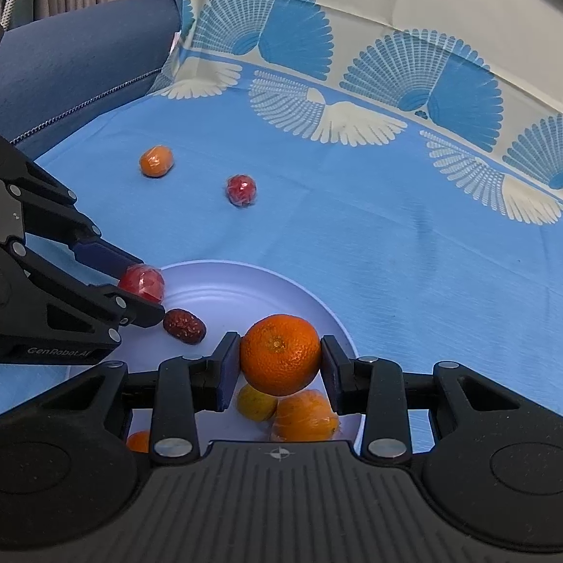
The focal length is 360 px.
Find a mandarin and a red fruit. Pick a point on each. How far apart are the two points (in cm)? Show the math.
Mandarin: at (280, 349), depth ≈ 13.3 cm
Red fruit: at (145, 281), depth ≈ 21.3 cm
Gap across the image ≈ 8.6 cm
Depth gap = 21.3 - 13.3 = 8.0 cm
Distance = sqrt(gap across the image^2 + depth gap^2) = sqrt(8.6^2 + 8.0^2) = 11.7 cm
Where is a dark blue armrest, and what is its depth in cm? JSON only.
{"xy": [56, 64], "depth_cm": 37.0}
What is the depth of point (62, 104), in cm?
41.0
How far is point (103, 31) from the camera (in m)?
0.434
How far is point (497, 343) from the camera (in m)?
0.293
